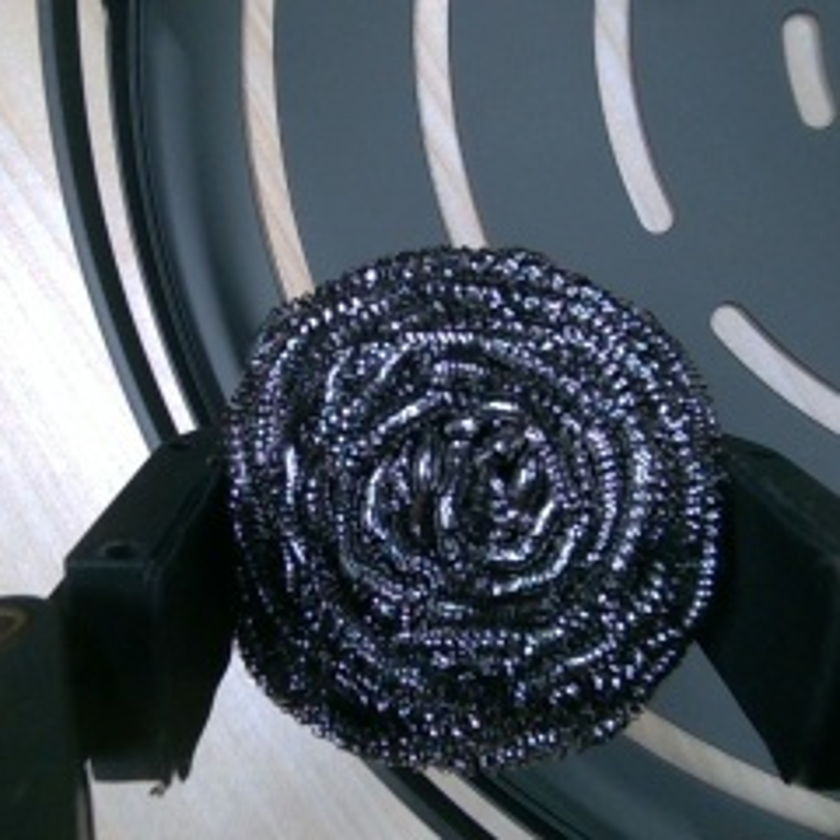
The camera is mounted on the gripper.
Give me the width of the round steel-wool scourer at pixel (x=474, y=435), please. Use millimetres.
The round steel-wool scourer at pixel (x=474, y=435) measures 49 mm across.
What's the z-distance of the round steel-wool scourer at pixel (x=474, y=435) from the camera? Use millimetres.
From where the picture was taken, the round steel-wool scourer at pixel (x=474, y=435) is about 73 mm away.
